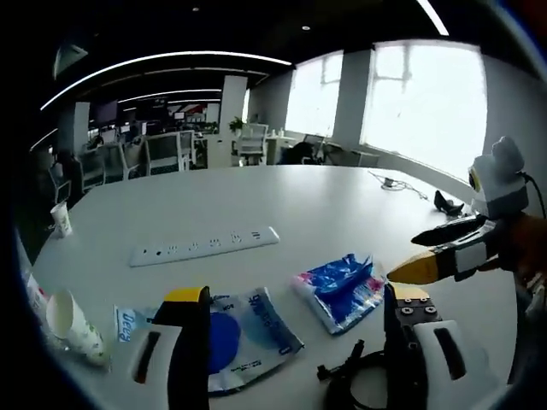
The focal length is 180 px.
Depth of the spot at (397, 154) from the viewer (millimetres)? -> 1901 millimetres.
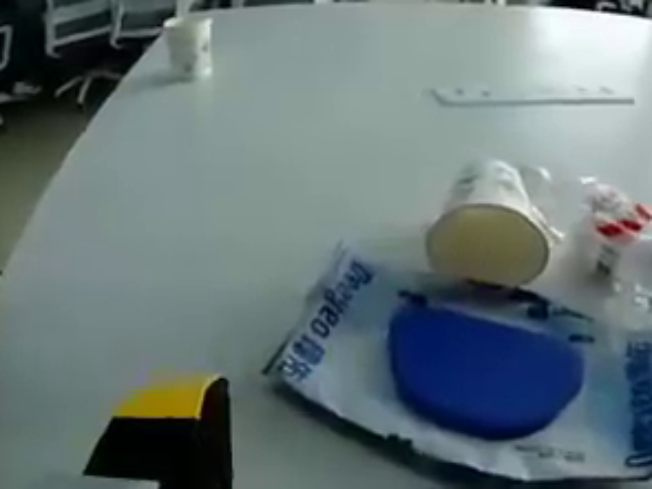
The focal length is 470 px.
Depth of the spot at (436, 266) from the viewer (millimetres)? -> 287 millimetres.
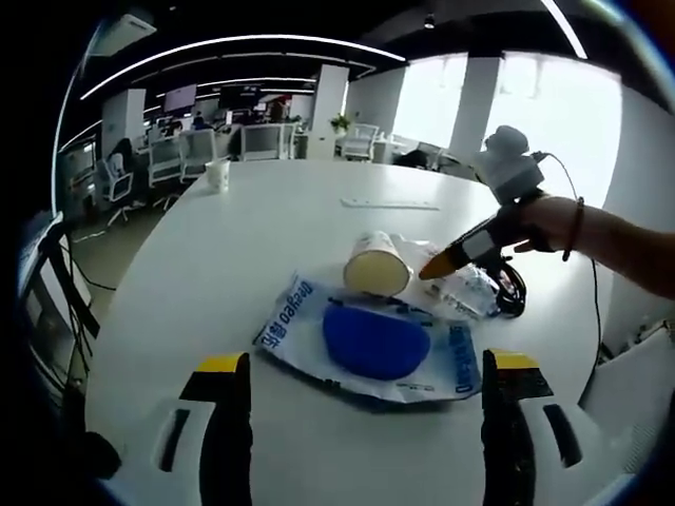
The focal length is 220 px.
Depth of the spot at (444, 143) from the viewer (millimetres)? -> 2955 millimetres.
